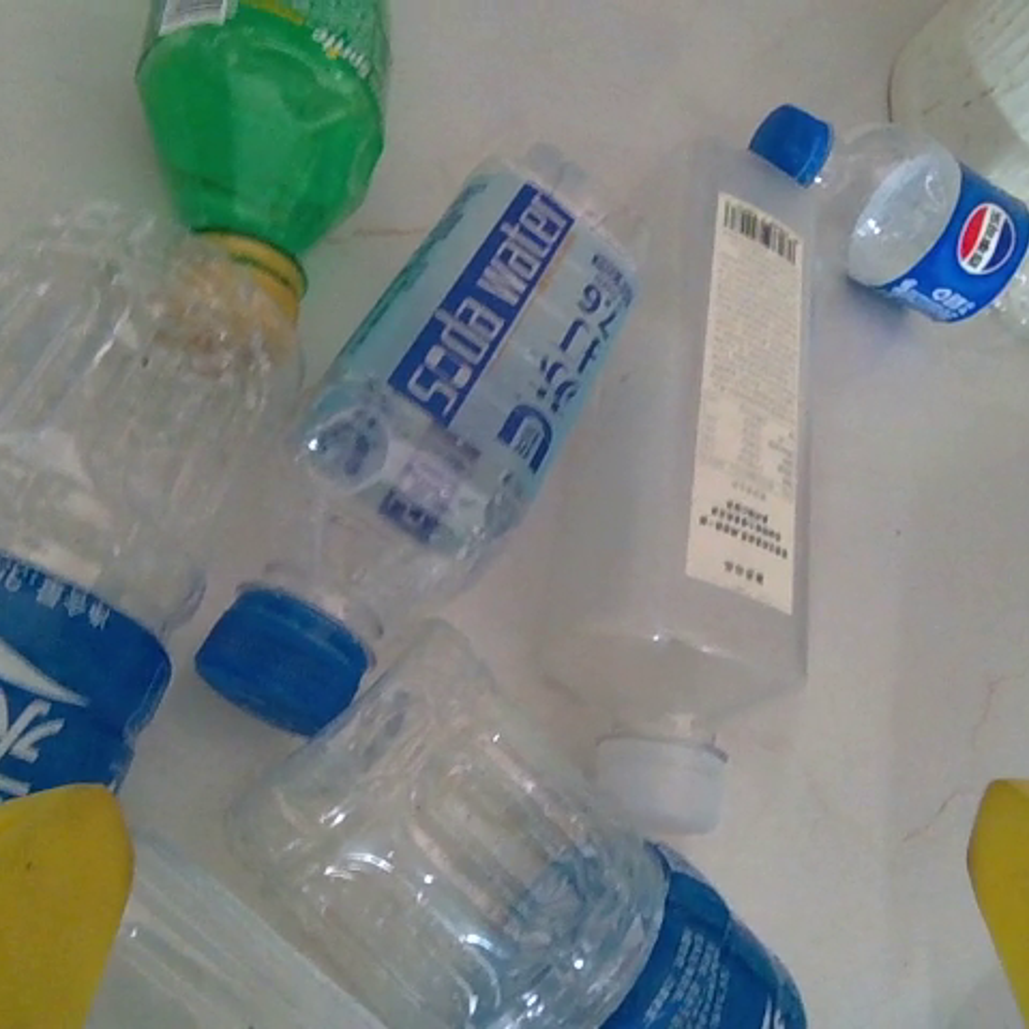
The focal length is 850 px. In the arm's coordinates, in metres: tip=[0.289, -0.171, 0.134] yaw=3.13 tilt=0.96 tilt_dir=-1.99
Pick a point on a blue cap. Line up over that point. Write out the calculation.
Blue cap: pixel (792, 144)
Where the gripper would land: (362, 845)
Gap right in the picture: about 0.149 m
Gap up in the picture: about 0.243 m
Picture right, in the arm's axes = (cos(yaw), sin(yaw)) = (cos(3.13), sin(3.13)) = (-1.000, 0.012)
Picture up, in the arm's axes = (-sin(yaw), cos(yaw)) = (-0.012, -1.000)
Move = gap right * picture right + gap up * picture up = 0.149 * (-1.000, 0.012) + 0.243 * (-0.012, -1.000) = (-0.152, -0.241) m
Target = tip + move = (0.289, -0.171) + (-0.152, -0.241) = (0.137, -0.412) m
Length of the move = sqrt((-0.152)^2 + (-0.241)^2) = 0.285 m
Lined up before moving (within 0.02 m)? 0.285 >= 0.02, so no
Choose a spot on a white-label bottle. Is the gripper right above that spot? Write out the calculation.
White-label bottle: pixel (704, 494)
Where the gripper would land: (362, 845)
Gap right in the picture: about 0.079 m
Gap up in the picture: about 0.081 m
Picture right, in the arm's axes = (cos(yaw), sin(yaw)) = (cos(3.13), sin(3.13)) = (-1.000, 0.012)
Picture up, in the arm's axes = (-sin(yaw), cos(yaw)) = (-0.012, -1.000)
Move = gap right * picture right + gap up * picture up = 0.079 * (-1.000, 0.012) + 0.081 * (-0.012, -1.000) = (-0.080, -0.080) m
Target = tip + move = (0.289, -0.171) + (-0.080, -0.080) = (0.209, -0.251) m
Length of the move = sqrt((-0.080)^2 + (-0.080)^2) = 0.113 m
Lined up (within 0.02 m)? 0.113 >= 0.02, so no
